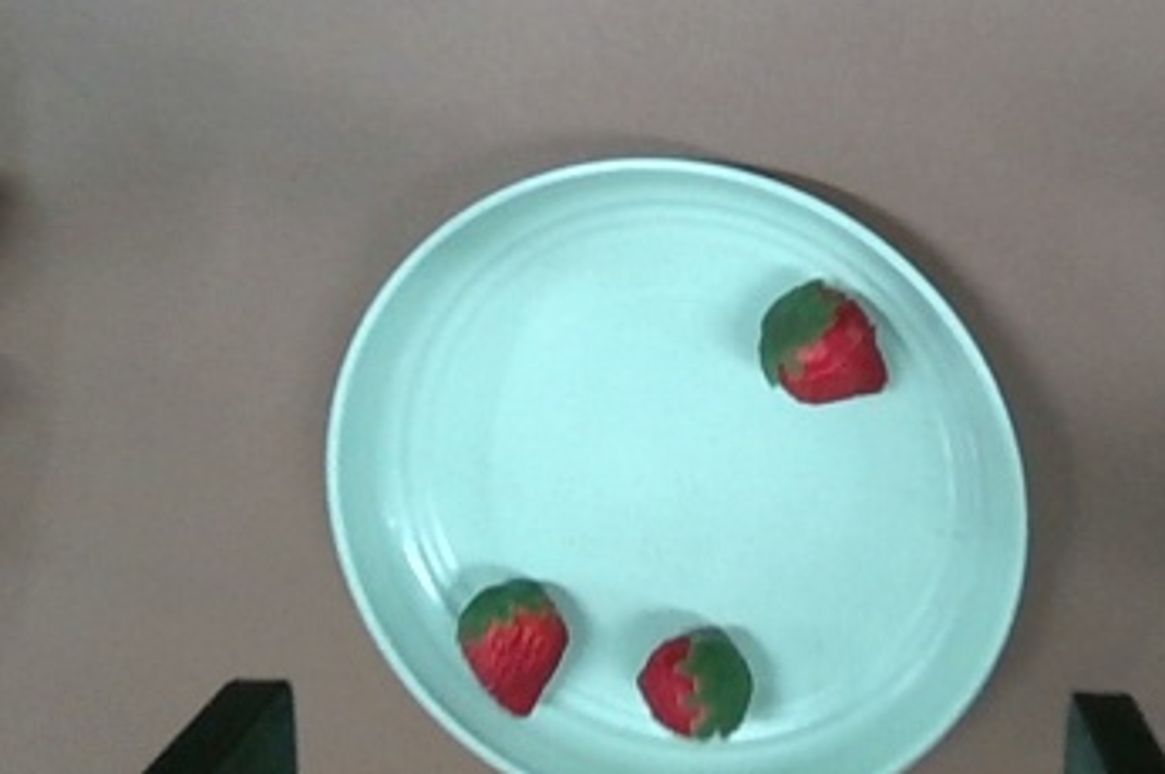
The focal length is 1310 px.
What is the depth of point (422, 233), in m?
0.383
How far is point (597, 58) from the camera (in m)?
0.363
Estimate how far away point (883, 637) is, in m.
0.379
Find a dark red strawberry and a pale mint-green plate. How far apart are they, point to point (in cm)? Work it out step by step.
Dark red strawberry: at (698, 681), depth ≈ 37.4 cm
Pale mint-green plate: at (563, 418), depth ≈ 38.6 cm
Gap in the image plane ≈ 8.4 cm
Depth gap = 38.6 − 37.4 = 1.2 cm
Total distance = √(gap in the image plane² + depth gap²) = √(8.4² + 1.2²) = 8.5 cm
